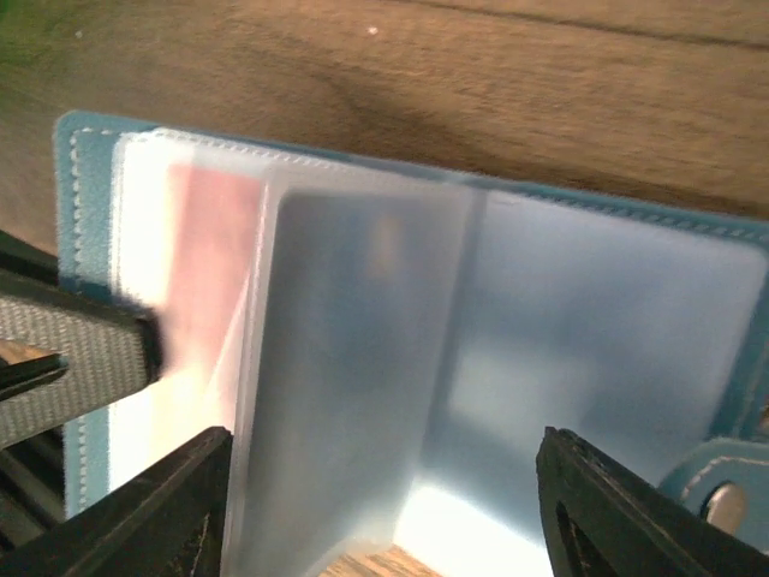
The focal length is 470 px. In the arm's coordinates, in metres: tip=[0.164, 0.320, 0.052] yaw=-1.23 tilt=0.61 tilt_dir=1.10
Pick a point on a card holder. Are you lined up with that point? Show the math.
Card holder: pixel (604, 317)
Where the gripper would land, going straight down: (446, 414)
Error right in the image: about 0.038 m
Error up in the image: about 0.028 m
Image right, in the arm's axes = (cos(yaw), sin(yaw)) = (cos(-1.23), sin(-1.23)) = (0.334, -0.942)
Image up, in the arm's axes = (-sin(yaw), cos(yaw)) = (0.942, 0.334)
Move = error right * image right + error up * image up = 0.038 * (0.334, -0.942) + 0.028 * (0.942, 0.334) = (0.039, -0.026) m
New position = tip + move = (0.164, 0.320) + (0.039, -0.026) = (0.203, 0.294) m
Distance to move = sqrt(0.039^2 + (-0.026)^2) = 0.047 m
Lined up (within 0.02 m)? 0.047 >= 0.02, so no
